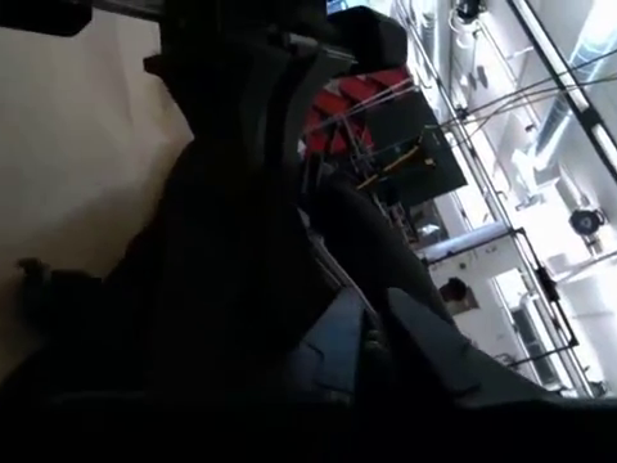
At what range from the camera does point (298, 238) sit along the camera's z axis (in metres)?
0.169

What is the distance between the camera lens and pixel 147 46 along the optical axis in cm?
37.5

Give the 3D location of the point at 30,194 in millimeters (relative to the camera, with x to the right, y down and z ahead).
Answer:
(-128, -17, 198)

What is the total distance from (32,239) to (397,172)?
98.63 inches

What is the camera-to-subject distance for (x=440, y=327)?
79mm

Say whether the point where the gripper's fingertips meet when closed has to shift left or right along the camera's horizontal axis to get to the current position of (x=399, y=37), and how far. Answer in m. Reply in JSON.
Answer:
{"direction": "right", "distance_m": 0.034}

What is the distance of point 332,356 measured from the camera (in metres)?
0.068

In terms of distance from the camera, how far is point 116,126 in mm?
284

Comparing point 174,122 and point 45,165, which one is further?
point 174,122

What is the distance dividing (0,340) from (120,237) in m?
0.094

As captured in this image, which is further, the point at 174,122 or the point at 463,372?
the point at 174,122

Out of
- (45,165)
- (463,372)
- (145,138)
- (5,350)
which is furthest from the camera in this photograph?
(145,138)

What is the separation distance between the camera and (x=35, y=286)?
0.562 feet

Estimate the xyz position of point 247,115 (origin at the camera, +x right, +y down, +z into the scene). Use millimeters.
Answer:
(-25, -48, 176)

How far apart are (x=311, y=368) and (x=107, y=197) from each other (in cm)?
22.2

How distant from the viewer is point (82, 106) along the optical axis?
0.848 feet

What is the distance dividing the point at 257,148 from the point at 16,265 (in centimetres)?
11.1

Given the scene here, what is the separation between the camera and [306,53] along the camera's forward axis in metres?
0.182

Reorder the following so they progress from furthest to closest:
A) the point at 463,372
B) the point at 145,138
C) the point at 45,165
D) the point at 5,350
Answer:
1. the point at 145,138
2. the point at 45,165
3. the point at 5,350
4. the point at 463,372

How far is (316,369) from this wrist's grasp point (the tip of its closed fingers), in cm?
4.7

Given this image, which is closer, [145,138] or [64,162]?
[64,162]

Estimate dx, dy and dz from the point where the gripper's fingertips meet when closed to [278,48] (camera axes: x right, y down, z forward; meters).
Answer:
(-0.028, -0.092, 0.058)

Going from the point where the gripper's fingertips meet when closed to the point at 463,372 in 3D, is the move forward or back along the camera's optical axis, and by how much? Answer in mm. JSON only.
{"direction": "back", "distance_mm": 46}

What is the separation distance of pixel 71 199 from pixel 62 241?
2.6 centimetres

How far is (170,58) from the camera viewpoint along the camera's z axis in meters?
0.170

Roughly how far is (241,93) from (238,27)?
0.025m

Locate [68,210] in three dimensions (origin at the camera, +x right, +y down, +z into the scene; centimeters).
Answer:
(-12.1, -1.1, 21.8)
